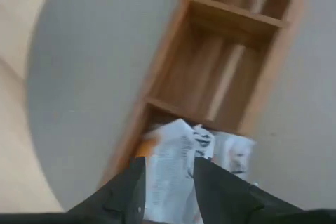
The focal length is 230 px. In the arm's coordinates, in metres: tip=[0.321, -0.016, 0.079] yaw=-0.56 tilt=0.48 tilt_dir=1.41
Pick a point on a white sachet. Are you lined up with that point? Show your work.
White sachet: pixel (169, 175)
Spot straight below the gripper: (176, 162)
Gap right in the image ≈ -0.005 m
Gap up in the image ≈ -0.008 m
Image right, in the arm's axes = (cos(yaw), sin(yaw)) = (cos(-0.56), sin(-0.56)) = (0.847, -0.531)
Image up, in the arm's axes = (-sin(yaw), cos(yaw)) = (0.531, 0.847)
Move = gap right · image right + gap up · image up = -0.005 · (0.847, -0.531) + (-0.008) · (0.531, 0.847) = (-0.008, -0.004) m
Target = tip + move = (0.321, -0.016) + (-0.008, -0.004) = (0.313, -0.020) m
Distance to move = √((-0.008)² + (-0.004)²) = 0.009 m
Lined up (within 0.02 m)? 0.009 < 0.02, so yes
